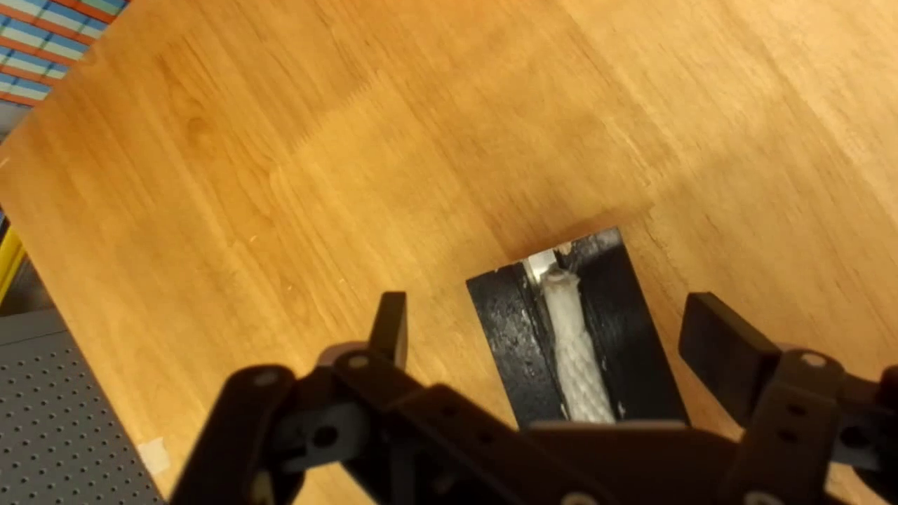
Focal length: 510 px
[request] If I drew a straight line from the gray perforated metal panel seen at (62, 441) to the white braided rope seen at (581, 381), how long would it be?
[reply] 95.5 cm
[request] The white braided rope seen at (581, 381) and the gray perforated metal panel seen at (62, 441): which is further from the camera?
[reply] the gray perforated metal panel
